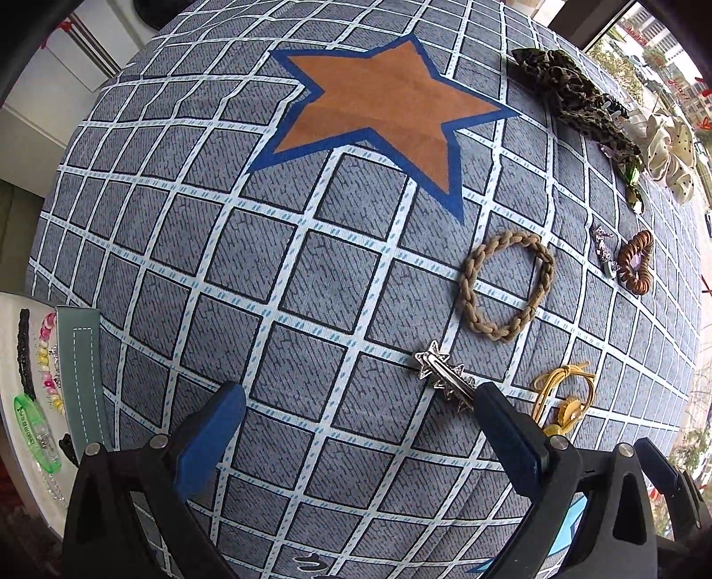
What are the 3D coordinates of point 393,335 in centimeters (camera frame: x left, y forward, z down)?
(-1.5, 12.0, 1.4)

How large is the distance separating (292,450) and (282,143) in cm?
15.4

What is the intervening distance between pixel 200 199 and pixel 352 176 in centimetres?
7.9

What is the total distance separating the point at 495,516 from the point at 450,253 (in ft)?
0.55

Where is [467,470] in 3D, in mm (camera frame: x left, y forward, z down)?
(-58, 120, 89)

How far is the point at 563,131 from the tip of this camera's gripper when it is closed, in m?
0.23

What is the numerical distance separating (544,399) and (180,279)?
198mm

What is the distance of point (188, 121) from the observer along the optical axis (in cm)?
11.7

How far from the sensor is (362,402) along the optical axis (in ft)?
0.39

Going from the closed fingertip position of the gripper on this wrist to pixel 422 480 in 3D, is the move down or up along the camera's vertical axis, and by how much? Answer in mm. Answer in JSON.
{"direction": "down", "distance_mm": 56}

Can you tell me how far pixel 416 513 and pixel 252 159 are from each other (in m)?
0.21

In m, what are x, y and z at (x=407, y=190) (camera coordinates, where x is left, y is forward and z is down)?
(-0.024, 0.123, -0.055)

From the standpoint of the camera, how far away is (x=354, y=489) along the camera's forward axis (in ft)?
0.38

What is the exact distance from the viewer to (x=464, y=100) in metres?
0.13

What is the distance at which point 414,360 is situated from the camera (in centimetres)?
12.1

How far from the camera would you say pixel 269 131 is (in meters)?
0.12

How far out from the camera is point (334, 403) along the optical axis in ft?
0.39

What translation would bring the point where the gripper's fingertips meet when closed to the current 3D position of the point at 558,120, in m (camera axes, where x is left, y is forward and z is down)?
(-0.154, 0.002, -0.176)

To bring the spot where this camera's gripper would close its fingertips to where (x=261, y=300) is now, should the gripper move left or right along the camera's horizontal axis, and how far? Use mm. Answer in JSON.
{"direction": "left", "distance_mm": 43}

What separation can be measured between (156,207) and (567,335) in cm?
24.4

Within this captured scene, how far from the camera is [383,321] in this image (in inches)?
4.75

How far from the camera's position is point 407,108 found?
4.90 inches
